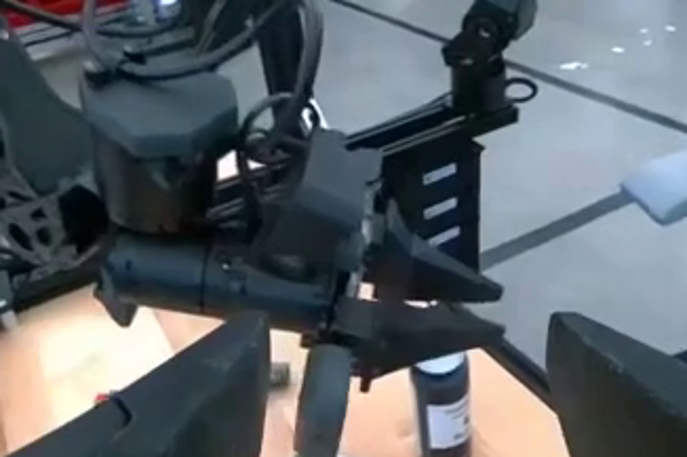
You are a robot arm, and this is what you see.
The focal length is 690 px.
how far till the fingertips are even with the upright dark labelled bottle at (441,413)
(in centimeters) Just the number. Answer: 23.4
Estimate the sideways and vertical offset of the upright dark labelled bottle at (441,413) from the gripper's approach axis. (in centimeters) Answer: 4.0 to the right, then 17.6 down
